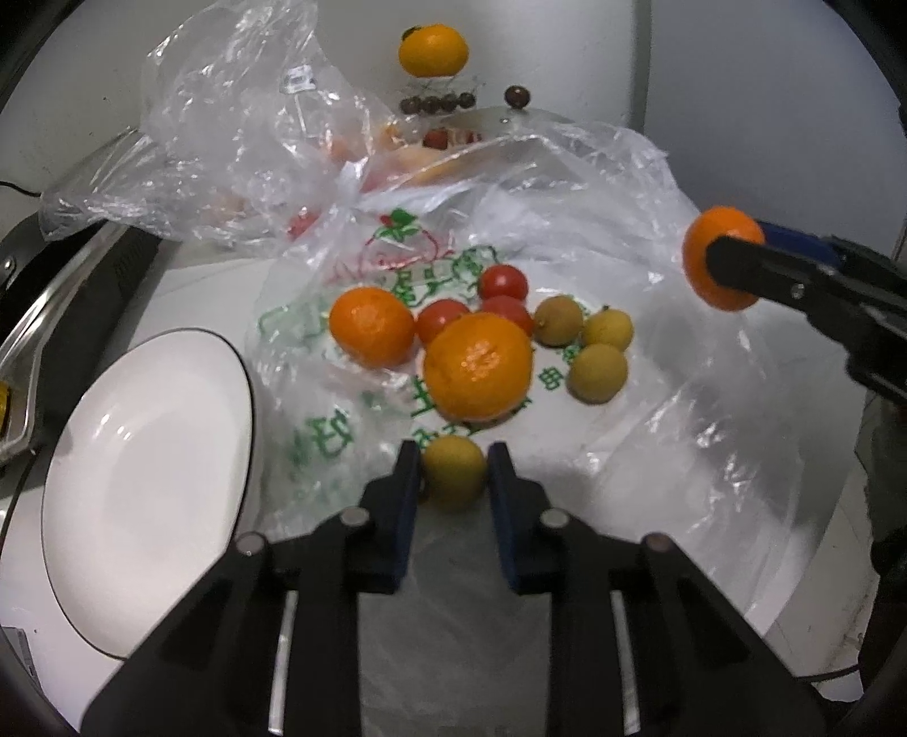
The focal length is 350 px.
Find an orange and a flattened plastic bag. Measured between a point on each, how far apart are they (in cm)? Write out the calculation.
Orange: at (372, 325), depth ≈ 14.5 cm
Flattened plastic bag: at (652, 397), depth ≈ 15.0 cm
Offset across the image ≈ 13.7 cm
Depth offset = 15.0 − 14.5 = 0.5 cm
Straight-line distance = √(offset across the image² + depth offset²) = √(13.7² + 0.5²) = 13.7 cm
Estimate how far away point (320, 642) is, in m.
0.04
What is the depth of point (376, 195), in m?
0.18
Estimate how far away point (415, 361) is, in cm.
16.9
